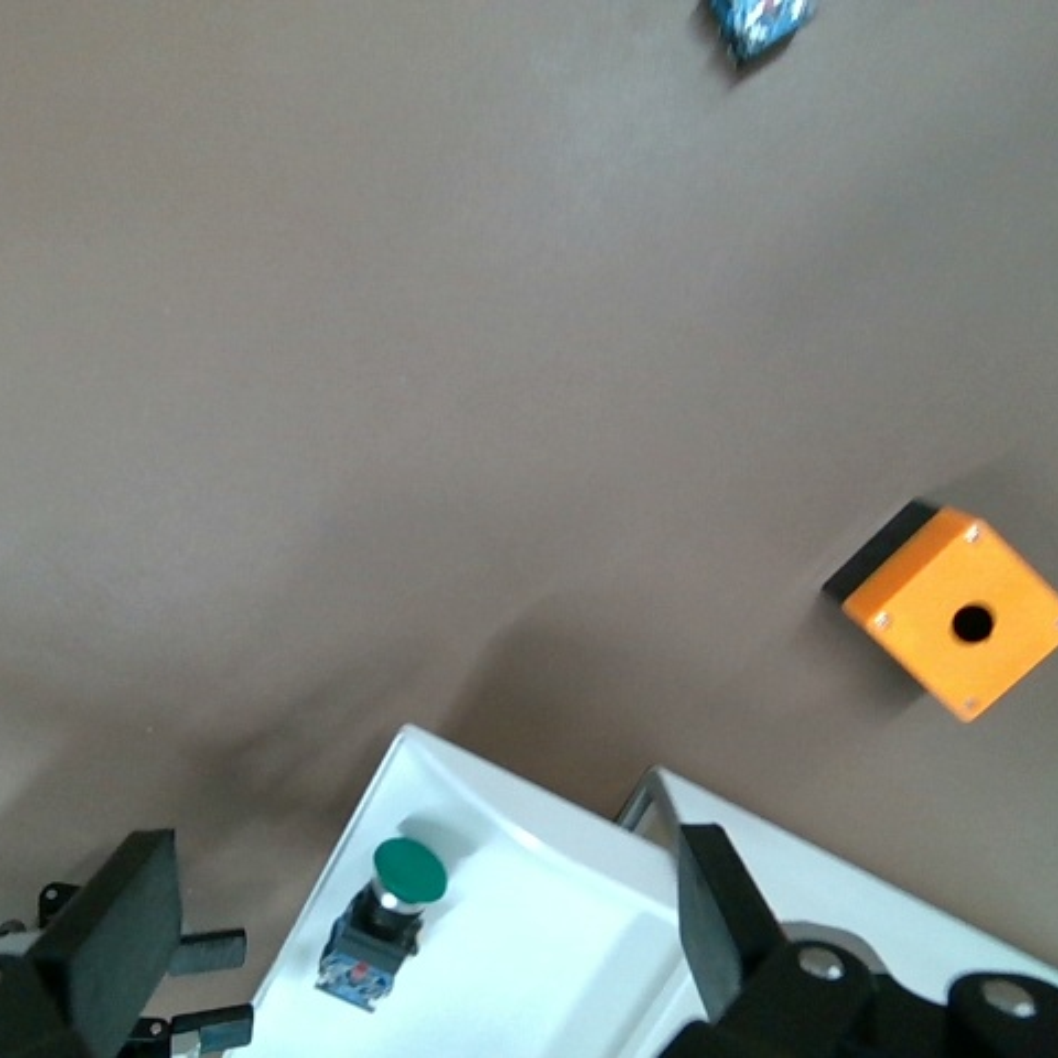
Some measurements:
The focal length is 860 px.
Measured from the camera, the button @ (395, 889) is 39.1 cm away.
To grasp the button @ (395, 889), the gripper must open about 3.5 cm.
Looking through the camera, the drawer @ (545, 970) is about 43.2 cm away.
